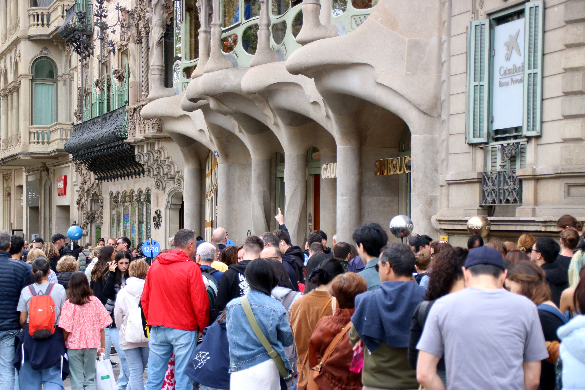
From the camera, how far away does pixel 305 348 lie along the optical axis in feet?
16.3

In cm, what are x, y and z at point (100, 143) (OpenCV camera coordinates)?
(-640, -171, 2405)

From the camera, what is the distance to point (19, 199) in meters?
38.7

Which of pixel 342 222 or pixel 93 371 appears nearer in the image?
pixel 93 371

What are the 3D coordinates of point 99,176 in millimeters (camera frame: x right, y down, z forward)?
(-7372, -706, 27594)

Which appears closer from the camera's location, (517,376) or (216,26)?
(517,376)

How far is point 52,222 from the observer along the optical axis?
33.1 meters

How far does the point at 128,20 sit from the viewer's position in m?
21.8

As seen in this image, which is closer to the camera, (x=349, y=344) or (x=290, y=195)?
(x=349, y=344)

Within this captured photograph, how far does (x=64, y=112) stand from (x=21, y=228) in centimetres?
910

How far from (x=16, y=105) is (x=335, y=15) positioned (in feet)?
84.3

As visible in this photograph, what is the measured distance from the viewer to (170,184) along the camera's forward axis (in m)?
22.3

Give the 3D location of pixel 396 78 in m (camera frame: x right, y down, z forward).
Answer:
(1.58, -1.77, 10.95)

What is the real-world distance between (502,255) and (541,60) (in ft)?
13.3

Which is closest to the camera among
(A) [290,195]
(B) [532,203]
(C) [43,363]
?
(C) [43,363]

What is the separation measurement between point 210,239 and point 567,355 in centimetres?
1680

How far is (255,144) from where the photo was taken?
54.4 ft

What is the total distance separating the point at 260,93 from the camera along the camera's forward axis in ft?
46.4

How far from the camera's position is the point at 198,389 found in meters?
6.04

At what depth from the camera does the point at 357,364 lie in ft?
14.5

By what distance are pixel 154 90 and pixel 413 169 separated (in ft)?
33.4

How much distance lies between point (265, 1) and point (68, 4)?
18.2m

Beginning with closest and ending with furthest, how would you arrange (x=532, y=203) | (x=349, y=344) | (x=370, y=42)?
(x=349, y=344) < (x=532, y=203) < (x=370, y=42)
